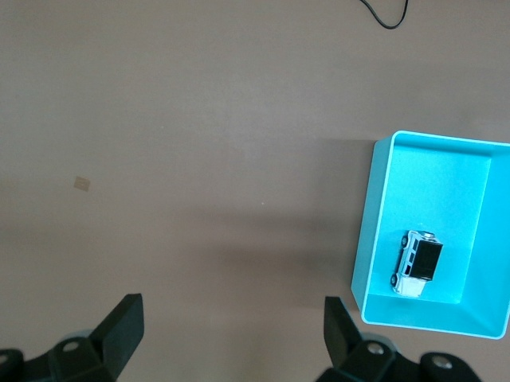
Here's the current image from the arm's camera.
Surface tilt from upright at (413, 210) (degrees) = 89
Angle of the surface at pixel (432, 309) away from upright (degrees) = 4
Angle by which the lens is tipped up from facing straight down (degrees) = 6
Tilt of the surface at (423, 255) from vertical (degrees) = 86
